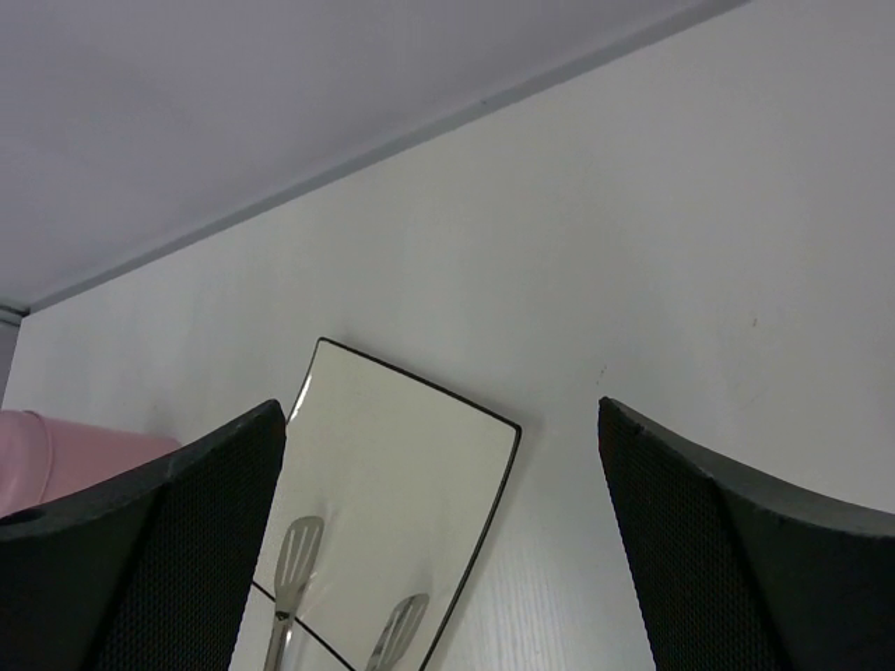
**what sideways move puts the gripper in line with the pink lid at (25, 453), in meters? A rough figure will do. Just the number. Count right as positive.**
-0.33

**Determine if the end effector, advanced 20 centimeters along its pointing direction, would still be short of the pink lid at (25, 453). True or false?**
false

